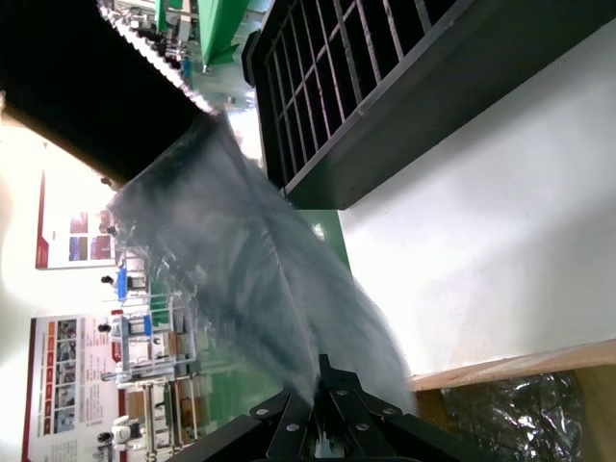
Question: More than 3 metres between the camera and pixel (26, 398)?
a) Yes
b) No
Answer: a

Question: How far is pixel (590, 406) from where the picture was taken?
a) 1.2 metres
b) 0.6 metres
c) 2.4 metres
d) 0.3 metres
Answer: d

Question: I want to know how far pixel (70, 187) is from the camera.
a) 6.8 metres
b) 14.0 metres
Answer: a

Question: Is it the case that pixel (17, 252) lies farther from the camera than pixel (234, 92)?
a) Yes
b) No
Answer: a

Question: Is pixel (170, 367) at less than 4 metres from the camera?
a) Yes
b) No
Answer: b

